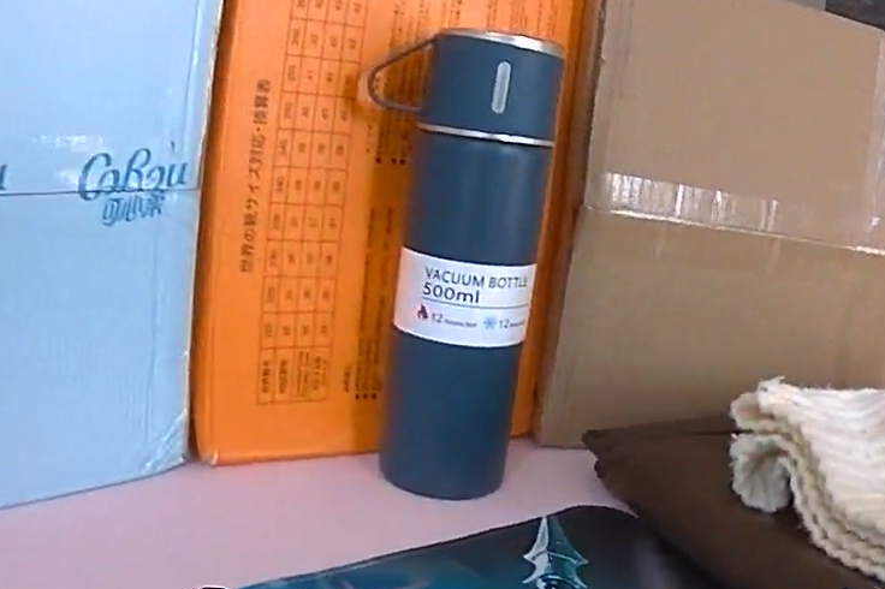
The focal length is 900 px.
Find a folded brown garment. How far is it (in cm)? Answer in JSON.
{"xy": [731, 511], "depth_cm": 39.3}
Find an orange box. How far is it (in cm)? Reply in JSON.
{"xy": [346, 198], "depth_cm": 43.6}
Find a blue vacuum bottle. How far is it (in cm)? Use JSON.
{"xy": [467, 271], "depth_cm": 41.0}
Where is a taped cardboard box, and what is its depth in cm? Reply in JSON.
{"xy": [815, 222], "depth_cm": 52.6}
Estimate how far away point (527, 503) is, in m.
0.448
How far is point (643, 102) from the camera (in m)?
0.476
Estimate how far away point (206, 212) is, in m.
0.399
